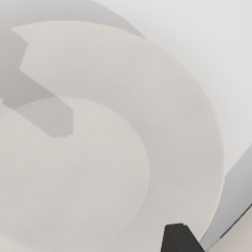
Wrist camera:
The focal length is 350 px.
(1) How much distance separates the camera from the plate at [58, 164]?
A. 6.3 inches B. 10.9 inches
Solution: A
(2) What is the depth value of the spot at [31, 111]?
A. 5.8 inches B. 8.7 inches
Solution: A
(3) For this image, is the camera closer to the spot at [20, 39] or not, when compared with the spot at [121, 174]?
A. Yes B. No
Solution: A
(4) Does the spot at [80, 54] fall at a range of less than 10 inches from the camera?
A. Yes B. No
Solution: A
